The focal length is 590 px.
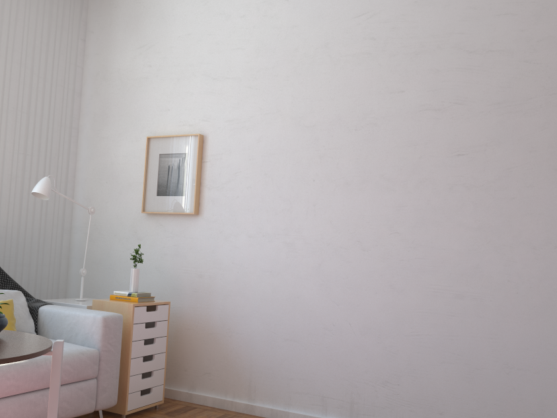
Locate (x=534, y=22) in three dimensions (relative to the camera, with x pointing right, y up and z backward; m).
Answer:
(1.29, 0.94, -3.03)

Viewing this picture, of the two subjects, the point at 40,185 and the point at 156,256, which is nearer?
the point at 40,185

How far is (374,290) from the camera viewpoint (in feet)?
10.6

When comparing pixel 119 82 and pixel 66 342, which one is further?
pixel 119 82

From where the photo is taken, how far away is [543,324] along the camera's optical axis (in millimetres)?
2860

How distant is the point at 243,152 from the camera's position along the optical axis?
3.70 m

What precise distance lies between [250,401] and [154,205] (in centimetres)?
141

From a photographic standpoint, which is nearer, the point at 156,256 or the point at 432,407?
the point at 432,407

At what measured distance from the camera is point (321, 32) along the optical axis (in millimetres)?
3544

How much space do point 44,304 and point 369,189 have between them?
194cm

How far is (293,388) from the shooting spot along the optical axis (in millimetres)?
3392

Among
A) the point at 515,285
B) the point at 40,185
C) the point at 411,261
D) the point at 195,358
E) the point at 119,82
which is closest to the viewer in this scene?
the point at 515,285

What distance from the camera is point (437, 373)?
305 cm

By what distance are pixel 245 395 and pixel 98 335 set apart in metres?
1.02

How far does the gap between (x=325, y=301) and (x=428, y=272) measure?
24.0 inches

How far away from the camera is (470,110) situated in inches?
123

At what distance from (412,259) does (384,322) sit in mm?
379

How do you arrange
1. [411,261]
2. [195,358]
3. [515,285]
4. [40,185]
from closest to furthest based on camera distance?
1. [515,285]
2. [411,261]
3. [40,185]
4. [195,358]

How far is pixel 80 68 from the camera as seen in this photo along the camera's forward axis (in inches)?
171

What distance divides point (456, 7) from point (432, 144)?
0.75m

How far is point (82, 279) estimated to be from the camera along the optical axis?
372 cm

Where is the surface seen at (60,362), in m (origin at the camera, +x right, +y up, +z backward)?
(-0.59, -0.41, -1.55)

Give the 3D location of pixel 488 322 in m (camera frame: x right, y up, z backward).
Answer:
(1.06, -0.57, -2.97)
